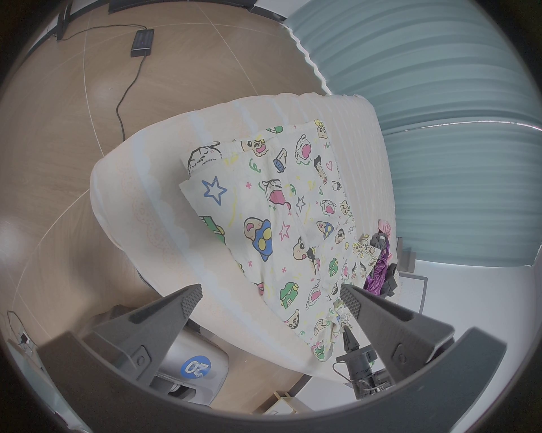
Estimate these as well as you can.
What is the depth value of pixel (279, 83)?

79.8 cm.

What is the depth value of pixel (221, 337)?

17.6 cm.

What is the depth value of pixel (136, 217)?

11.3 cm.

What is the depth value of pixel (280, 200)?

20.1 cm.

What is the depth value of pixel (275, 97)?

24.3 cm.

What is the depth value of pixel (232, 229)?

16.6 cm.

